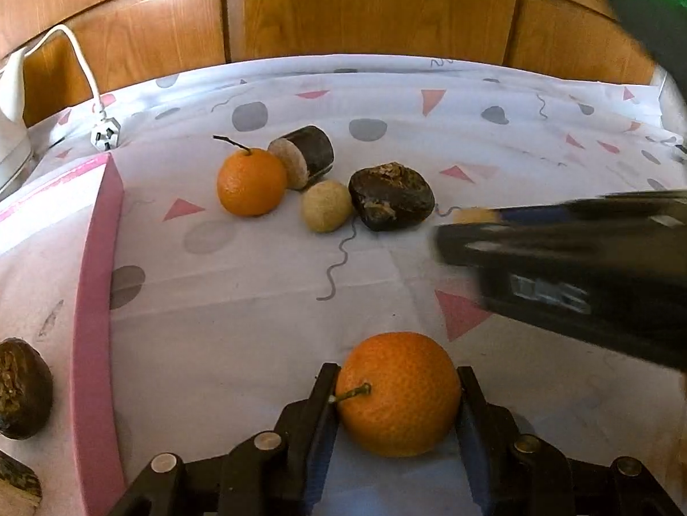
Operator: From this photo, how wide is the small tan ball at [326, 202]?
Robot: About 2.6 centimetres across.
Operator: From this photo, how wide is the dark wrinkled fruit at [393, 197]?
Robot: About 4.2 centimetres across.
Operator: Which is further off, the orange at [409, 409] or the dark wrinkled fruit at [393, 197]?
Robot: The dark wrinkled fruit is the more distant one.
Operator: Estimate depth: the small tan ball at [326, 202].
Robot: Depth: 17.1 centimetres.
